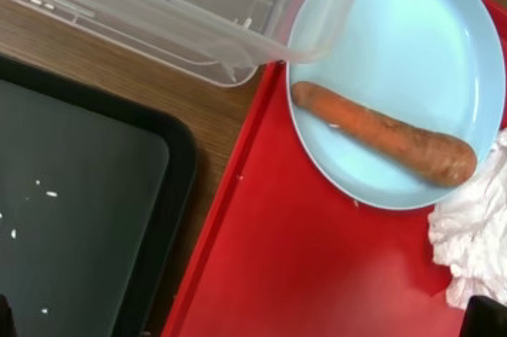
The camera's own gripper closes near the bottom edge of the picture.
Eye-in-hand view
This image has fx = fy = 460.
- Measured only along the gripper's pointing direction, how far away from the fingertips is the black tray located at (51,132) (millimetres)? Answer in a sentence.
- Counting only the direction the gripper points, the black tray located at (51,132) is ahead of the jaw tips by 185 millimetres.
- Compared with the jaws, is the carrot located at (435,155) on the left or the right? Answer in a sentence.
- In the photo, the carrot located at (435,155) is found to the right of the gripper.
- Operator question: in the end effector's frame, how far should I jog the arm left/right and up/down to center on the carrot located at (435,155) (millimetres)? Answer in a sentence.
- The in-plane displacement from the gripper axis to the carrot located at (435,155) amounts to 134 millimetres to the right and 67 millimetres down.
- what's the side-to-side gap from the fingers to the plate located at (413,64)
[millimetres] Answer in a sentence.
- The lateral shift required before the jaws line up with the plate located at (413,64) is 131 millimetres to the right.
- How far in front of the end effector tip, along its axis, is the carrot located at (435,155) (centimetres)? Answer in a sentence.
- In the gripper's forward direction, the gap from the tips to the carrot located at (435,155) measures 21.6 centimetres.
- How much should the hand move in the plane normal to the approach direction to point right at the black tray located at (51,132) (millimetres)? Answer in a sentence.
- To line the gripper up with the black tray located at (51,132) in its own frame, it should move 114 millimetres to the left and 37 millimetres down.
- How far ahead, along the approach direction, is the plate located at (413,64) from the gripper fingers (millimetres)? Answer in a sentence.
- The remaining forward travel before the fingers are even with the plate located at (413,64) is 275 millimetres.
